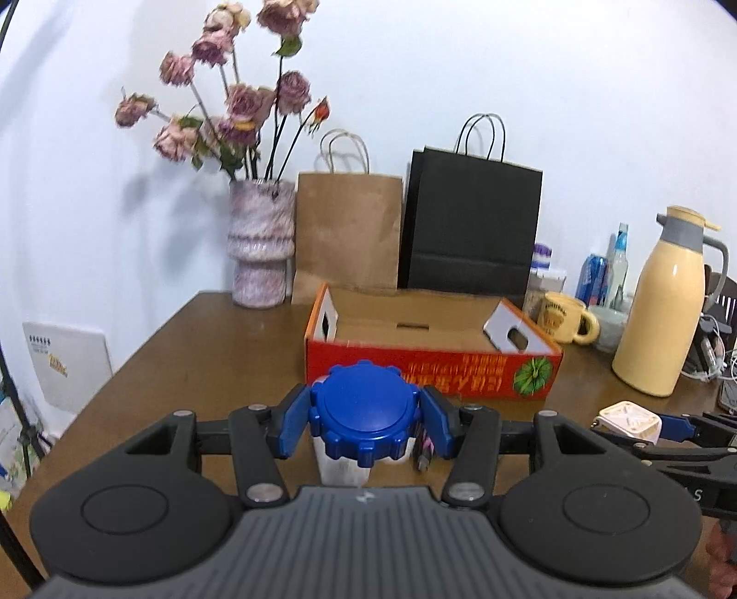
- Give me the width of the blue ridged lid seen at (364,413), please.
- 4.3 centimetres
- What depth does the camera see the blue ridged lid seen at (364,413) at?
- 13.2 centimetres
